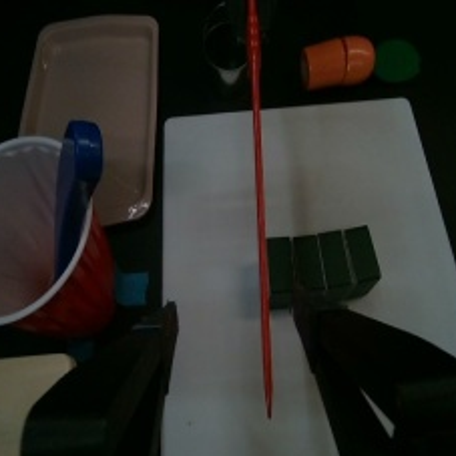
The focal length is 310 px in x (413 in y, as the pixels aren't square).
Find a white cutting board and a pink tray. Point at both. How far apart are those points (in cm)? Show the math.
White cutting board: pixel (360, 163), depth ≈ 31.7 cm
Pink tray: pixel (103, 71), depth ≈ 37.2 cm
Gap across the image ≈ 30.4 cm
Depth gap = 37.2 - 31.7 = 5.5 cm
Straight-line distance = sqrt(gap across the image^2 + depth gap^2) = sqrt(30.4^2 + 5.5^2) = 30.9 cm
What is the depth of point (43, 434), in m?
0.069
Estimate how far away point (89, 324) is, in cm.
23.9
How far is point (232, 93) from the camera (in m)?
0.350
